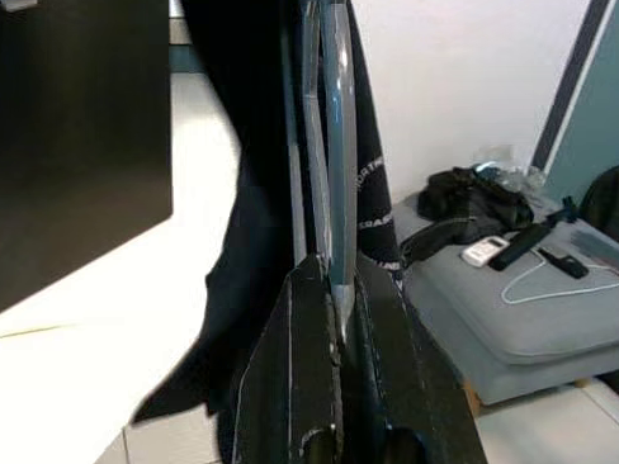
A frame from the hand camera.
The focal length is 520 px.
### Give the pixel coordinates of a grey cushion.
(546,315)

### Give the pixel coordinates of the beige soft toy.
Beige soft toy not visible.

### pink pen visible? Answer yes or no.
No.

